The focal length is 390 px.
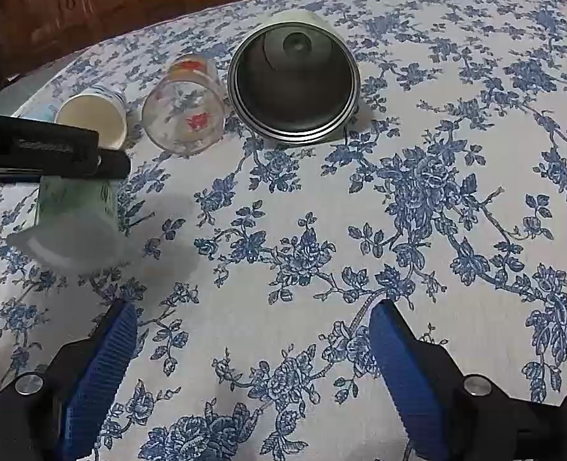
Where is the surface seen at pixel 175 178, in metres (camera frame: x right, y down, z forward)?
(-0.083, -0.039, 0.291)

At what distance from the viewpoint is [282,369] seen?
6.56 inches

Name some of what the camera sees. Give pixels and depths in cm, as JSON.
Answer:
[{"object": "flowered tablecloth", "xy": [477, 192], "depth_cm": 21.0}]

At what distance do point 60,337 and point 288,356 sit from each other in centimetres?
14.1

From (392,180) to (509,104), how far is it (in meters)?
0.134

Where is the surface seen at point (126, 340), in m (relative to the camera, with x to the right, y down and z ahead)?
(-0.047, 0.034, 0.108)

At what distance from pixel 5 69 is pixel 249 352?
2.286 m

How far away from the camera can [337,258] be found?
20.3 cm

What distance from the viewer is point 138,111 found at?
408 mm

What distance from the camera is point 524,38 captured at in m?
0.341

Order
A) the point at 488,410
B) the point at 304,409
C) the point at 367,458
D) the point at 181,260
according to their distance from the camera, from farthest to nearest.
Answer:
the point at 181,260 → the point at 304,409 → the point at 367,458 → the point at 488,410

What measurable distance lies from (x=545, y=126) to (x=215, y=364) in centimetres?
27.1

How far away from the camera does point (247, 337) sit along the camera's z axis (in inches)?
7.17

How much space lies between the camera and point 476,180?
0.216 meters

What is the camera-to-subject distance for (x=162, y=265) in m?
0.229

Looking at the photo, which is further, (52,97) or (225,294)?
(52,97)

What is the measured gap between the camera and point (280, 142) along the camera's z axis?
0.281 meters

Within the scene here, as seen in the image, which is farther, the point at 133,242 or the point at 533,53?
the point at 533,53
